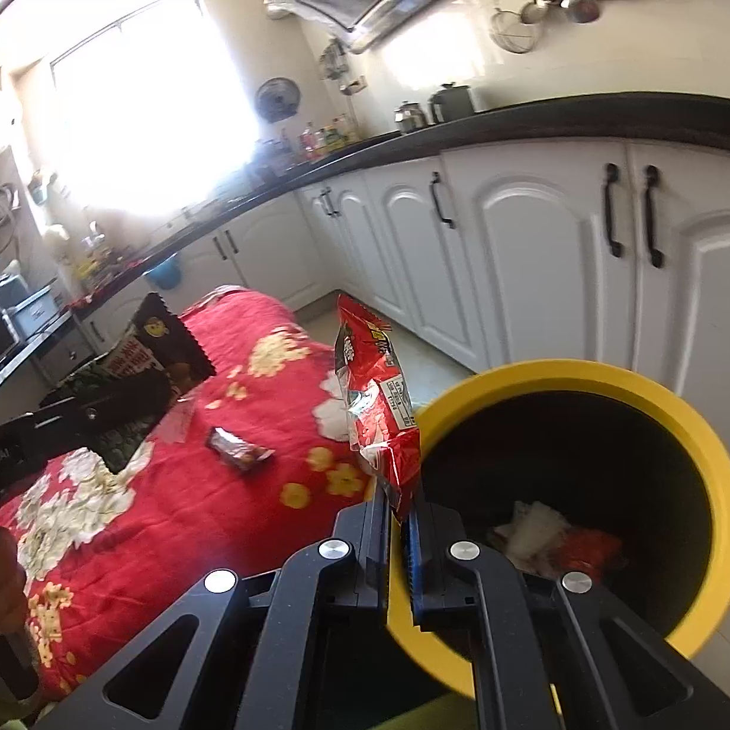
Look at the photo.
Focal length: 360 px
In the picture, if the snack wrapper at [382, 428] slid a little to the left, would the sideways gap between the snack wrapper at [382, 428] and the dark chocolate bar wrapper at [155, 340] widen? Answer: No.
Which direction would be a mistaken instruction for sliding from the snack wrapper at [382, 428] over to the dark chocolate bar wrapper at [155, 340] in this image, left or right? Answer: Right.
